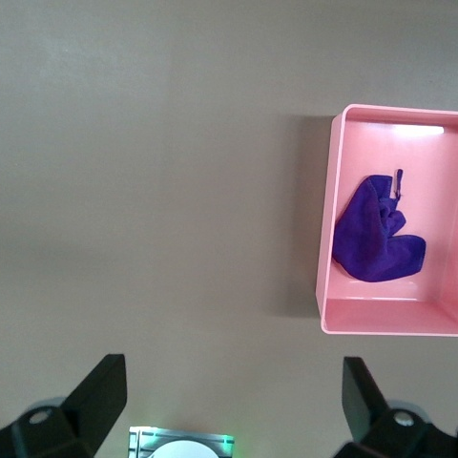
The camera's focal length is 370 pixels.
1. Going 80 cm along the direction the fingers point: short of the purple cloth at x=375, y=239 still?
No
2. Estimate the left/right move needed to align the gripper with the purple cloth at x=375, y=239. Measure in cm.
Right by 18.8 cm
